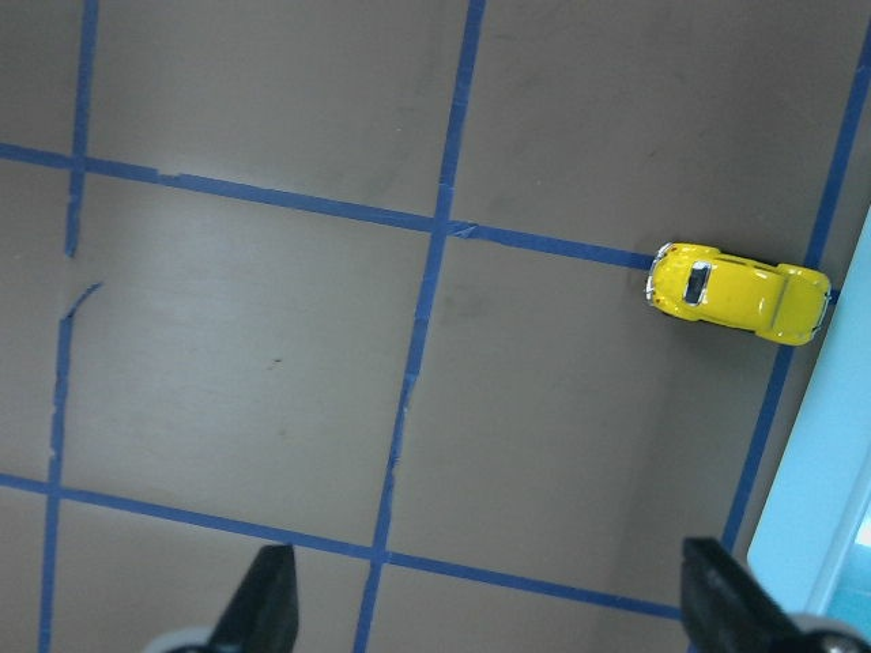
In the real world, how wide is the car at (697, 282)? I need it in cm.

4.1 cm

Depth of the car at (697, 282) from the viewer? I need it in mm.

379 mm

